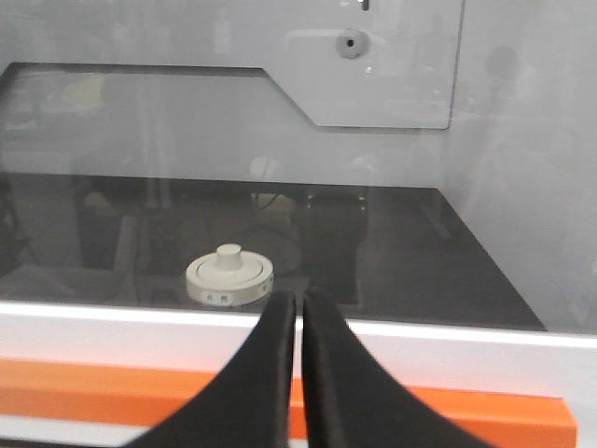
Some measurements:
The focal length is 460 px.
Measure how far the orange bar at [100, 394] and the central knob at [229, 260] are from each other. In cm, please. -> 18.0 cm
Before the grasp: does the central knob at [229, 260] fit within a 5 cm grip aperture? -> yep
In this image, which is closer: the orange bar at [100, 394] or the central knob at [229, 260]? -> the orange bar
